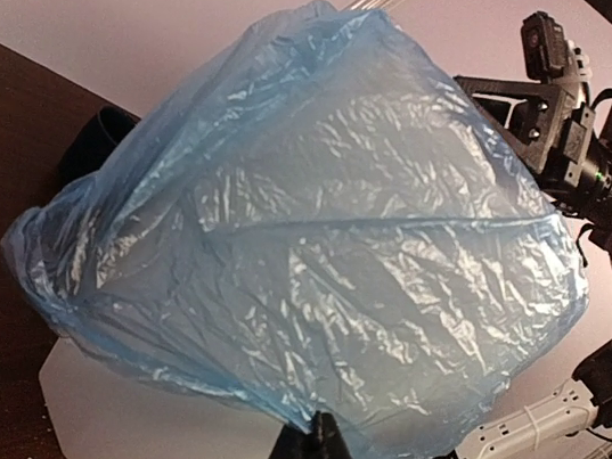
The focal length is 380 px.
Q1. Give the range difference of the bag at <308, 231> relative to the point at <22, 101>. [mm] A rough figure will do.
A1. -274 mm

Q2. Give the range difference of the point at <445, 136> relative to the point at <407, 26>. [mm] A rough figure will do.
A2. -632 mm

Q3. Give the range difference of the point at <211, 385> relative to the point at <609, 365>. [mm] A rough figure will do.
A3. -281 mm

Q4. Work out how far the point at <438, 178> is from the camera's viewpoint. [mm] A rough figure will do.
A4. 103 mm

